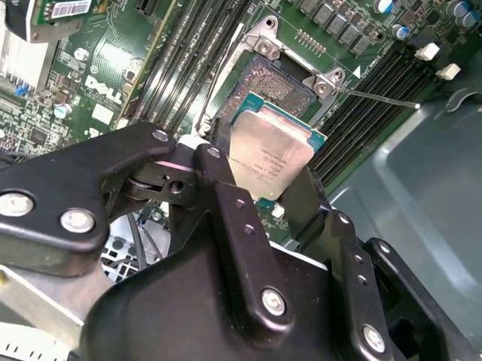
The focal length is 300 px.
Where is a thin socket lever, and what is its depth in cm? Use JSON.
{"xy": [376, 97], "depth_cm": 19.9}
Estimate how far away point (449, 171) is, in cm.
16.9
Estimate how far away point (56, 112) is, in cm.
21.4
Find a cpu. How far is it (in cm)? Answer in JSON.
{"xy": [272, 154], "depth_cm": 14.7}
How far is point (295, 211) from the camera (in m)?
0.143
